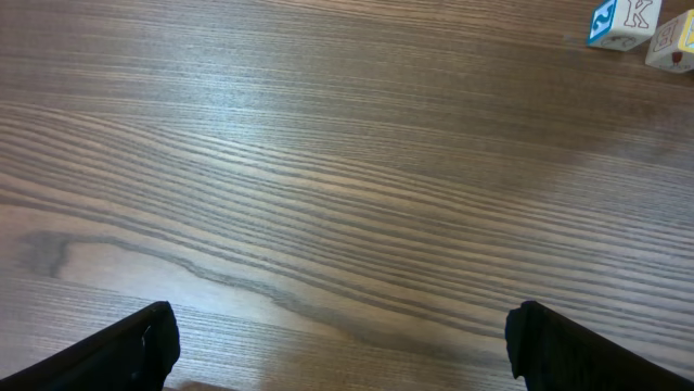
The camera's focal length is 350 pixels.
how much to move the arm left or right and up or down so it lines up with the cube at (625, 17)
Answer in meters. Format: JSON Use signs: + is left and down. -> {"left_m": -0.20, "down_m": -0.08}
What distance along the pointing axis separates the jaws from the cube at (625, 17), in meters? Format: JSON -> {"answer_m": 0.21}
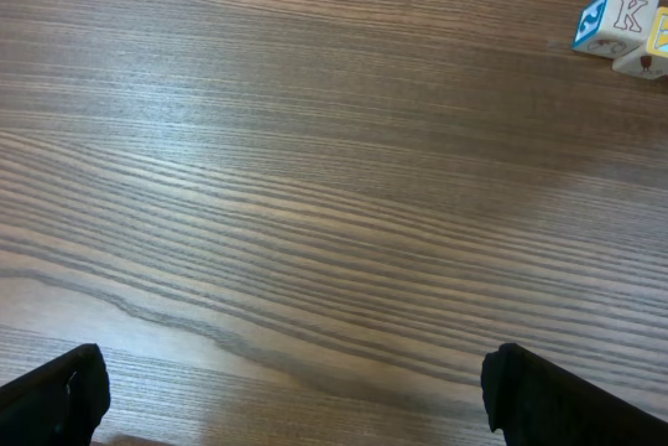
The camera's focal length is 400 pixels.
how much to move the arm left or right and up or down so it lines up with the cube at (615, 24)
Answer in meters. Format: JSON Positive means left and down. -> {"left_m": -0.20, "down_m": -0.07}
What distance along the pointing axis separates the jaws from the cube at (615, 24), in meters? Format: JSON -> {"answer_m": 0.21}
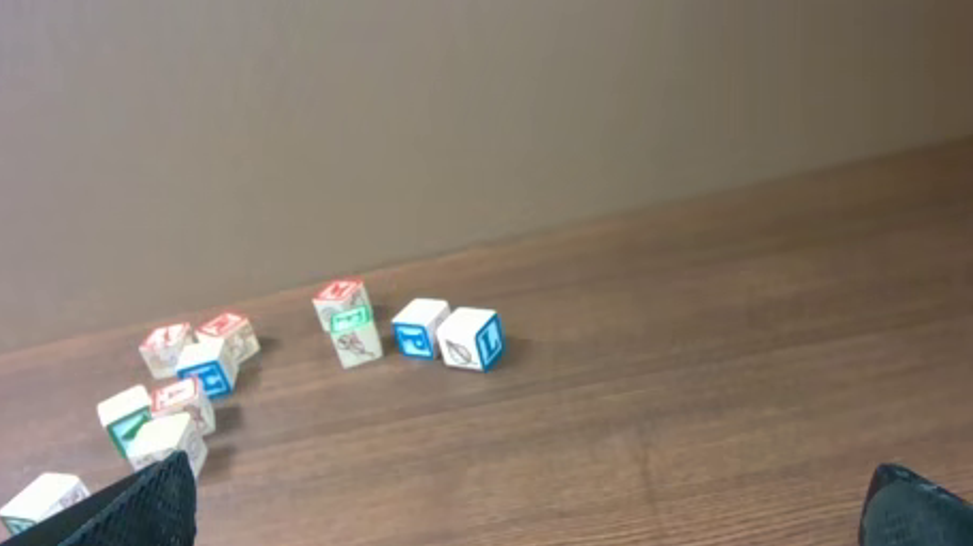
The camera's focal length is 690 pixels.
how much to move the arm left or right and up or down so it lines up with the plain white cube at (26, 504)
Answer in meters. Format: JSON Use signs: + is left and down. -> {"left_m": 0.28, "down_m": 0.22}
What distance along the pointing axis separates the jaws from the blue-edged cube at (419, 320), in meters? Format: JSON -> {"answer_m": 0.34}
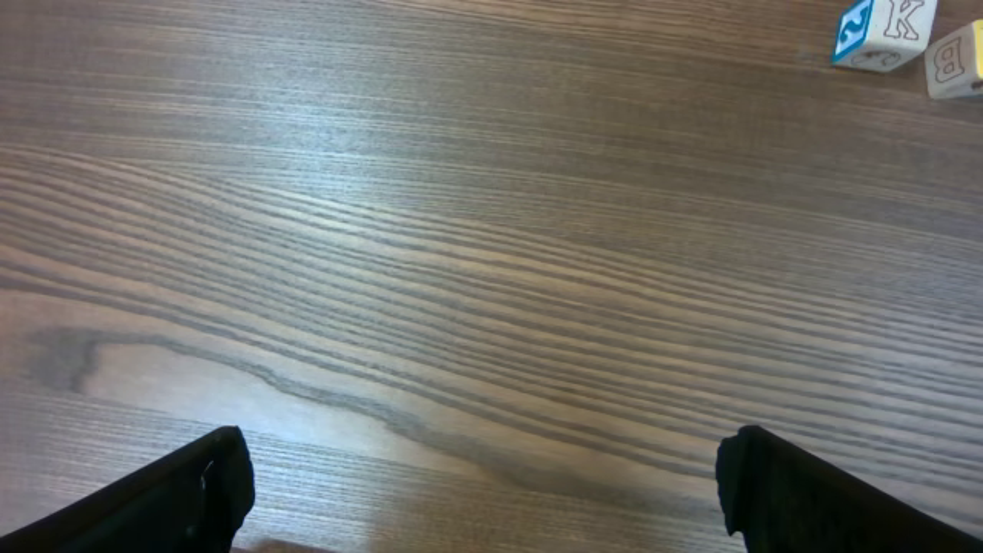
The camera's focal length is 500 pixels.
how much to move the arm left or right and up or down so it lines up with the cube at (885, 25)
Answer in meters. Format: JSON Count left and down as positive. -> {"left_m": -0.20, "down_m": -0.08}
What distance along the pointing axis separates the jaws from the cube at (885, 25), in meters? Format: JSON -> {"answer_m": 0.21}
